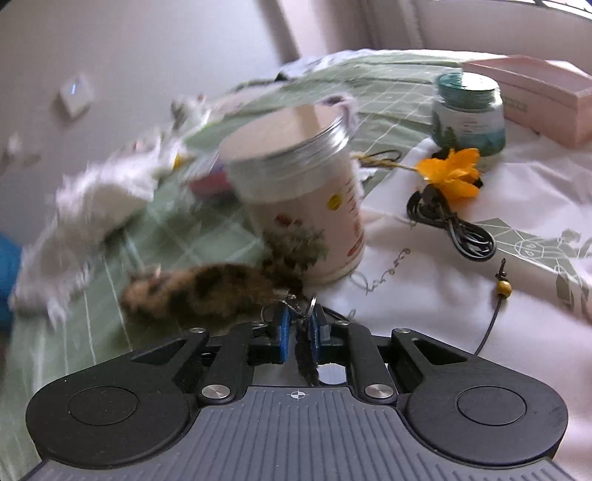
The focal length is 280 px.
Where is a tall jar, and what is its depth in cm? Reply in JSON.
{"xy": [288, 164], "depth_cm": 12.8}
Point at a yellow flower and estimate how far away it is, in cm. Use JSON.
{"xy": [455, 174], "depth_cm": 16.5}
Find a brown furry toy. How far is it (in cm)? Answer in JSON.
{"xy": [208, 296], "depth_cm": 17.1}
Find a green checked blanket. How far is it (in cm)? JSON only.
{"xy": [391, 87], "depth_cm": 43.4}
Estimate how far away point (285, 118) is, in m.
0.152
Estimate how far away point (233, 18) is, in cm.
106.6
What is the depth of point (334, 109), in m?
0.143
